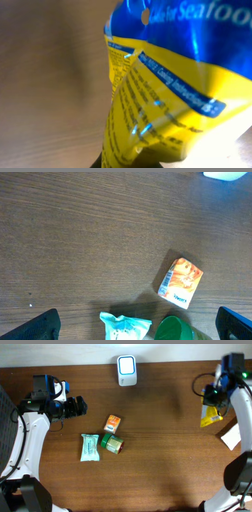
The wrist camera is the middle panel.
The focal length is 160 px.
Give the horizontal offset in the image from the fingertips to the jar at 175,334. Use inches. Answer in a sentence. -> Measured left/right from the fingertips, the jar at 175,334 sits 2.2 inches right.
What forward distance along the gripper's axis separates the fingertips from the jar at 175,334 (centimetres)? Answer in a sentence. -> Along the tool axis, the jar at 175,334 sits beyond the tool tip by 9.7 centimetres.
